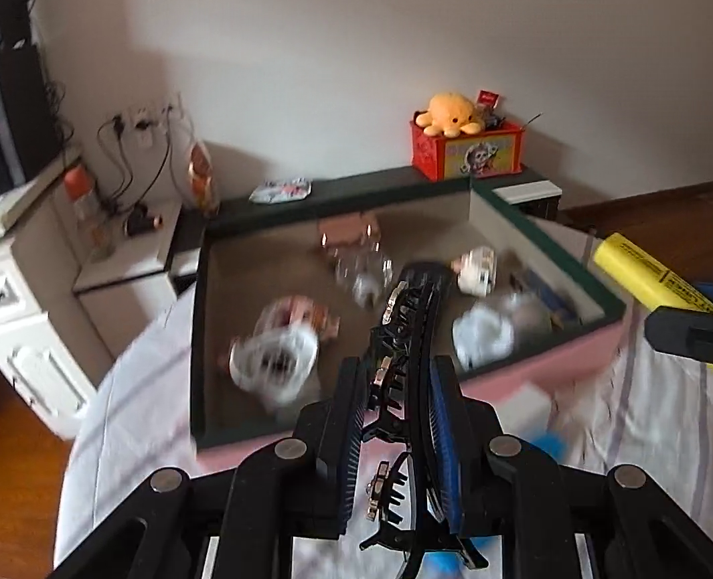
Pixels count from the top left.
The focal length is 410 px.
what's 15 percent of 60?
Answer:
it's 9
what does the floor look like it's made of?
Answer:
it looks like reddish-brown wood.
How far away from the viewer does the black toothed hair clip located at (409, 358) sit (mm)?
Answer:
The black toothed hair clip located at (409, 358) is at a depth of 118 millimetres.
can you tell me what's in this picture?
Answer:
a black gripper holds some dark hair clips over a table with a big open box of small items, with a red box and an orange plush by the wall behind.
Which of the shallow open box located at (543, 237) and the spot located at (647, 274) is at the front, depth-wise?
Answer:
Between the shallow open box located at (543, 237) and the spot located at (647, 274), the one that comes first in depth is the spot located at (647, 274).
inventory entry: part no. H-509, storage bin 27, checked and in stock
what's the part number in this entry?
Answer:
H-509
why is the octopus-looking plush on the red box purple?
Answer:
it's actually orange, not purple
